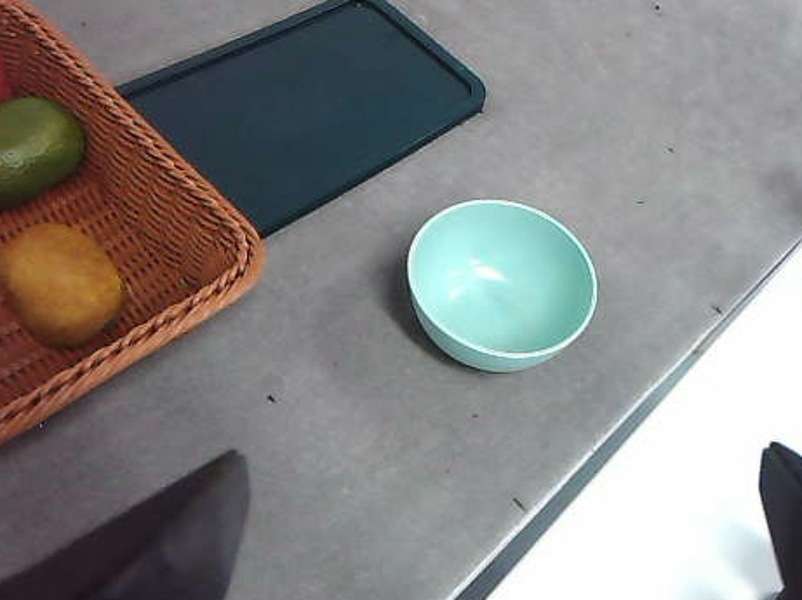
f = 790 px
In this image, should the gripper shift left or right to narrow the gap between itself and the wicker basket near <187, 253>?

left

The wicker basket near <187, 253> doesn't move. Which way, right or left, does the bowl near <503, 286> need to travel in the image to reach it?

left

